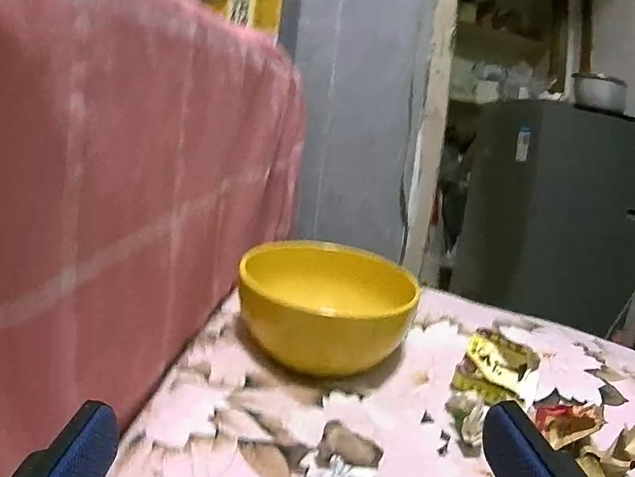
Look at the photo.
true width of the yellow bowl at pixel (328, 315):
11.8 cm.
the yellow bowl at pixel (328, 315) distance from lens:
26.4 cm.
